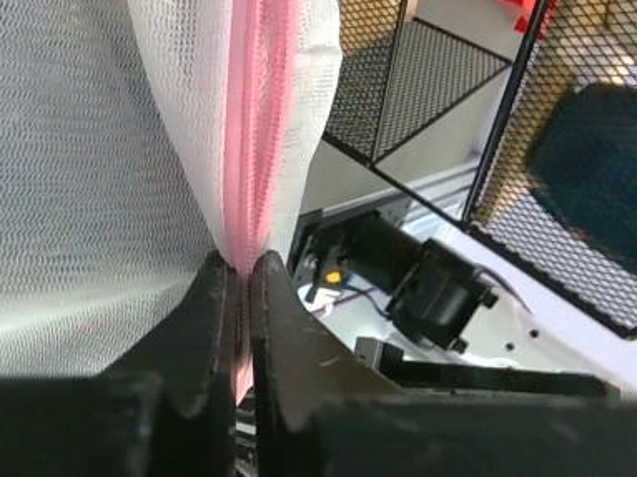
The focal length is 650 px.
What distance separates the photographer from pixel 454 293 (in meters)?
0.585

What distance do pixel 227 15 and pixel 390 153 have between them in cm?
27.2

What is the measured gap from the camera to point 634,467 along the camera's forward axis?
0.034 m

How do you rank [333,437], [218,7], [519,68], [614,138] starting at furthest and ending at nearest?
[614,138], [519,68], [218,7], [333,437]

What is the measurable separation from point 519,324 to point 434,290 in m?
0.074

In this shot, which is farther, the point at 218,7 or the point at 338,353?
the point at 218,7

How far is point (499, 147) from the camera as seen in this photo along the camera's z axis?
0.311m

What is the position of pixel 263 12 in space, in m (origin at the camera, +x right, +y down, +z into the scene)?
(-0.011, -0.044, 0.122)

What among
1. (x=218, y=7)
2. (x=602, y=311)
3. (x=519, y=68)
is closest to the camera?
(x=218, y=7)

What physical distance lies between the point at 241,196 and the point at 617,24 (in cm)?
22.7

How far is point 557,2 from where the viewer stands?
10.12 inches

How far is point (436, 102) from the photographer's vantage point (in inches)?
16.61

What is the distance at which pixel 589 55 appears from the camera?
29.8cm

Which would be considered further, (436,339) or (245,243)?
(436,339)

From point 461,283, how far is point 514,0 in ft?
0.779

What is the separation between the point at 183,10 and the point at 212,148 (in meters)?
0.027

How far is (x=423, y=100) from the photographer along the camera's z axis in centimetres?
42.2

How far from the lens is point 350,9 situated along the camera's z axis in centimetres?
32.6

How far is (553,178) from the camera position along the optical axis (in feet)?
1.057

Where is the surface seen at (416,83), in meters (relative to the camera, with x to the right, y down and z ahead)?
(0.065, -0.104, 0.437)

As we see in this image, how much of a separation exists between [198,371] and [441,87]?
15.05 inches

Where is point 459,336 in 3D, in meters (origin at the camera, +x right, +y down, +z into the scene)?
(0.119, 0.083, 0.584)

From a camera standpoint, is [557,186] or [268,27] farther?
[557,186]
